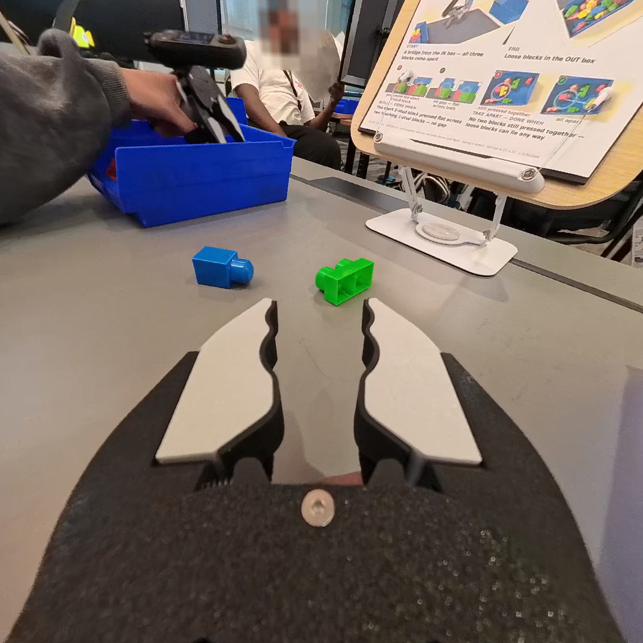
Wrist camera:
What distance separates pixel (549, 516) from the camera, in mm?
52 millimeters
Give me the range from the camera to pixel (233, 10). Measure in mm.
4069 millimeters
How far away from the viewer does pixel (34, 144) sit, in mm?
305 millimeters
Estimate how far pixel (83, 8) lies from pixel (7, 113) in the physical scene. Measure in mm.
3923 millimeters
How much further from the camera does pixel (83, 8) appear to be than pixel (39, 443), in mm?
2316 millimeters
